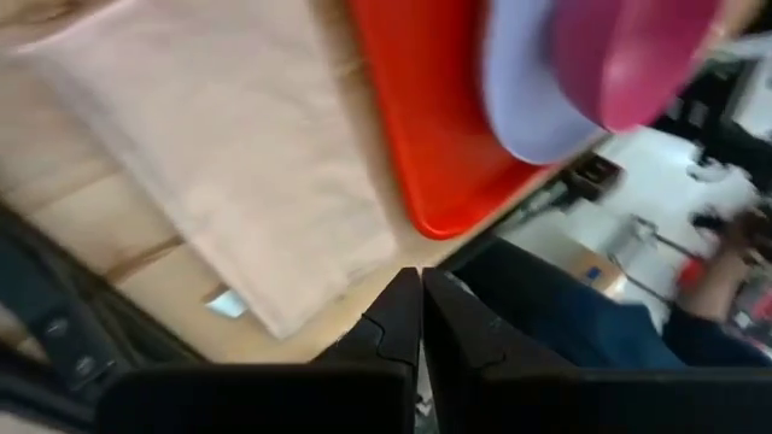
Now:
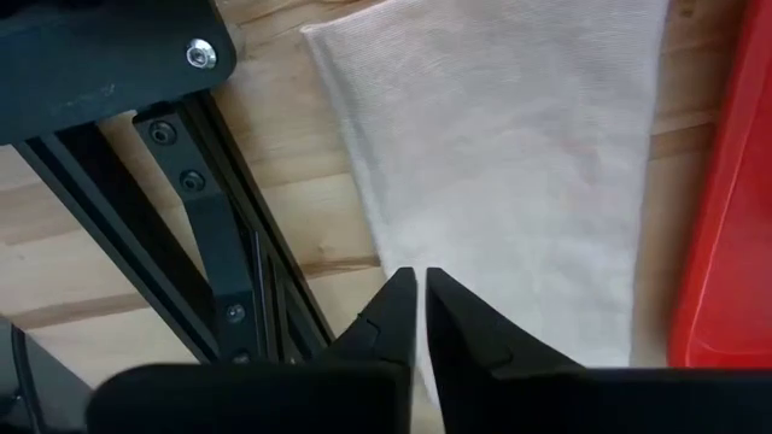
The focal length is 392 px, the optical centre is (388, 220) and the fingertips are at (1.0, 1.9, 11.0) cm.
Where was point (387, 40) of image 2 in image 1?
[110, 46]
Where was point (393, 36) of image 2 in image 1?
[113, 42]
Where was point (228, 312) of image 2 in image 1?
[47, 330]
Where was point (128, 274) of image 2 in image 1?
out of view
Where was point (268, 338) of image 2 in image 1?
[109, 345]
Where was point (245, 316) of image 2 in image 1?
[68, 329]
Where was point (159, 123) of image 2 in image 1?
out of view
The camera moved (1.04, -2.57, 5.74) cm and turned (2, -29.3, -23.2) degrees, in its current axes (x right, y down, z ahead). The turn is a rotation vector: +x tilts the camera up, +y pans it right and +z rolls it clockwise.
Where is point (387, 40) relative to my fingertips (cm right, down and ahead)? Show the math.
In image 1: (110, 46)
Lens distortion: small, but the point shifts too little to triangulate reliably
Estimated depth ≈ 13.8 cm
Right of the camera = (x - centre x) × depth / focal length = (387 - 388) × 13.8 / 392 = 0.0 cm
Down from the camera = (y - centre y) × depth / focal length = (40 - 220) × 13.8 / 392 = -6.3 cm
From the fingertips = (right, down, depth) - fingertips = (0.0, -6.3, 13.8) - (1.0, 1.9, 11.0) = (-1.0, -8.2, 2.8) cm
Would the fingertips close on that exact spot? no
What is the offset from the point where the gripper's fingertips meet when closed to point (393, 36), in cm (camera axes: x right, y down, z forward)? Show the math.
In image 1: (113, 42)
Lens distortion: small, but the point shifts too little to triangulate reliably
Estimated depth ≈ 13.7 cm
Right of the camera = (x - centre x) × depth / focal length = (393 - 388) × 13.7 / 392 = 0.2 cm
Down from the camera = (y - centre y) × depth / focal length = (36 - 220) × 13.7 / 392 = -6.4 cm
From the fingertips = (right, down, depth) - fingertips = (0.2, -6.4, 13.7) - (1.0, 1.9, 11.0) = (-0.8, -8.3, 2.7) cm
Would the fingertips close on that exact spot? no
